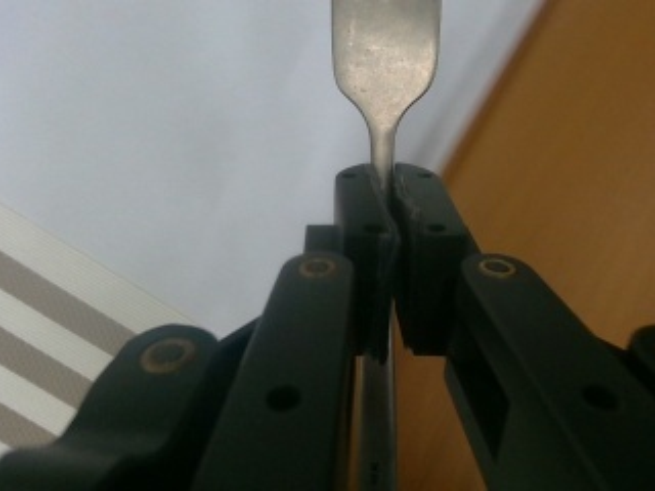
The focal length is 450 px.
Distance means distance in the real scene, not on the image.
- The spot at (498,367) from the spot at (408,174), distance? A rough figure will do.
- About 2 in
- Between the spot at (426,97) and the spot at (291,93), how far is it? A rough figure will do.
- About 2 in
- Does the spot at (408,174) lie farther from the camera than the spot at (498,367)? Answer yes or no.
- Yes
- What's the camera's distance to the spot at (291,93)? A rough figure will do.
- About 7 in
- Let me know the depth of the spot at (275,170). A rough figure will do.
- About 7 in
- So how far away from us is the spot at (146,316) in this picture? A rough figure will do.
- About 7 in
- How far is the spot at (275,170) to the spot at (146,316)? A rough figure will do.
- About 3 in
